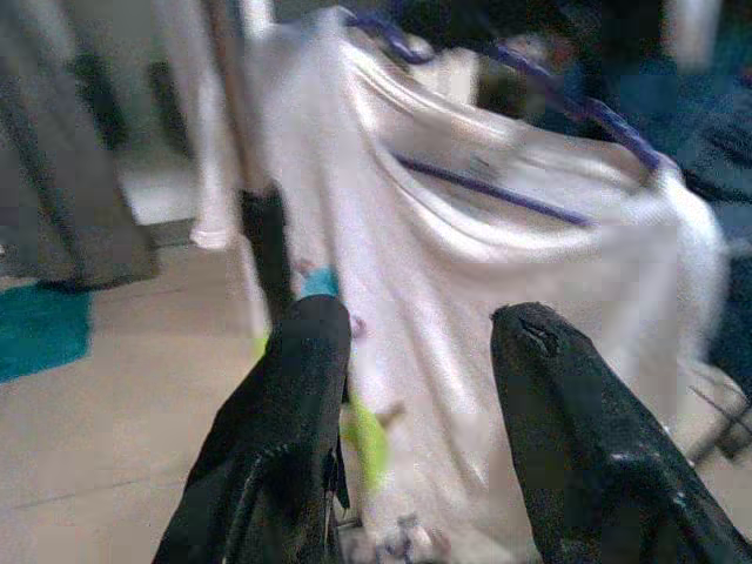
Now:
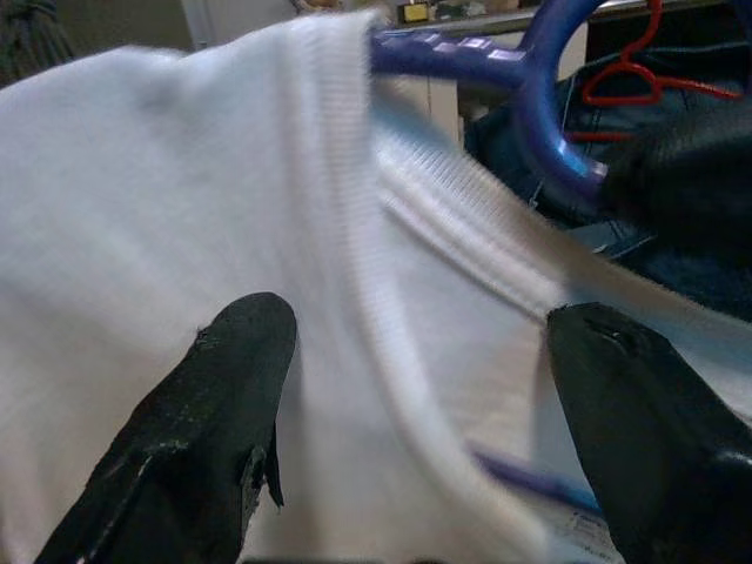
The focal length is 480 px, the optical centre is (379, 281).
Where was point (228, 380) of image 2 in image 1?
on the gripper
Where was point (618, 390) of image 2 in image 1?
on the gripper
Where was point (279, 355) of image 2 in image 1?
on the gripper
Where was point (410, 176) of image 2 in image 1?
moved
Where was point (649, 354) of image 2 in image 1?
on the gripper
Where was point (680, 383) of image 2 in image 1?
on the gripper
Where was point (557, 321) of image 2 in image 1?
on the gripper
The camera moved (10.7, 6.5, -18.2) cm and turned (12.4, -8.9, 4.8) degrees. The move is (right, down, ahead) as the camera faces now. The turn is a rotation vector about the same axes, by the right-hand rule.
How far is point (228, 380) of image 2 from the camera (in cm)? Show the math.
Same point in image 1: it moves with the camera, so can't triangulate
Depth ≈ 6.8 cm
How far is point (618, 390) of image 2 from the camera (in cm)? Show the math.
Same point in image 1: it moves with the camera, so can't triangulate
Depth ≈ 7.2 cm
